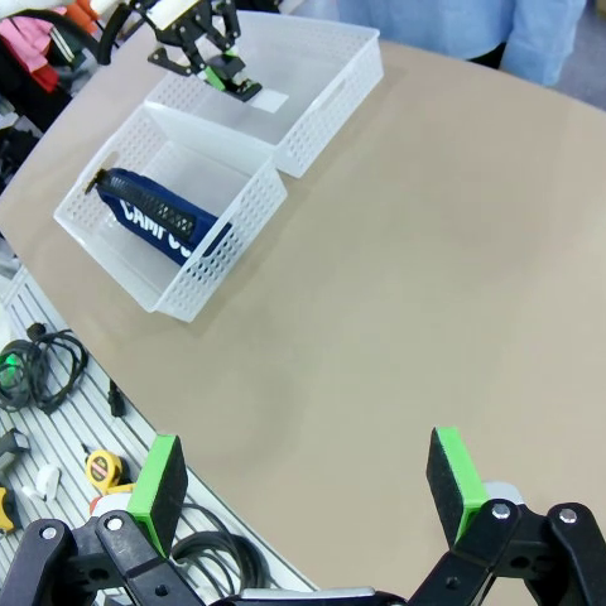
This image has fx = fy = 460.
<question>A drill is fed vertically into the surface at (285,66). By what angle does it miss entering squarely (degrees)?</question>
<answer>3°</answer>
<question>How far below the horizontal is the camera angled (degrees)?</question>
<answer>60°</answer>
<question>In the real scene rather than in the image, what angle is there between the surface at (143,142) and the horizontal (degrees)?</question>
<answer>82°</answer>
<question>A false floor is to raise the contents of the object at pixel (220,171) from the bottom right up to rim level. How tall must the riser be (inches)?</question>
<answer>2.9 inches</answer>
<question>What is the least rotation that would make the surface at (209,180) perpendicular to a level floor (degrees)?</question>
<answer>90°</answer>
